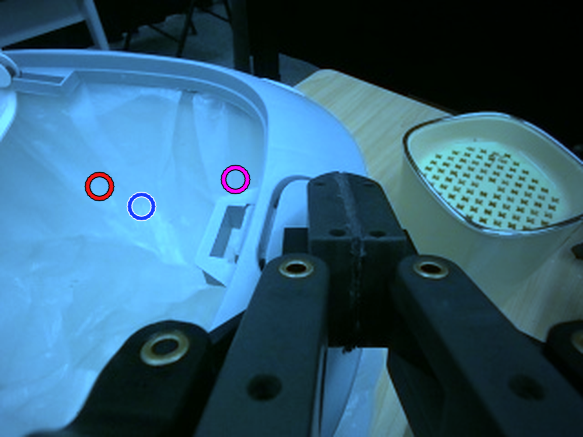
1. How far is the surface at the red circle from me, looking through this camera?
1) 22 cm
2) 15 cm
1
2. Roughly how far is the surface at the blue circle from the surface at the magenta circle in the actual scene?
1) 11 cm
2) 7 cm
2
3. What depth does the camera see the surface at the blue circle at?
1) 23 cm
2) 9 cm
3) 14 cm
1
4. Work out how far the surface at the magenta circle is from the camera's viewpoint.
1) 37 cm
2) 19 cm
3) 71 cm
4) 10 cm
2
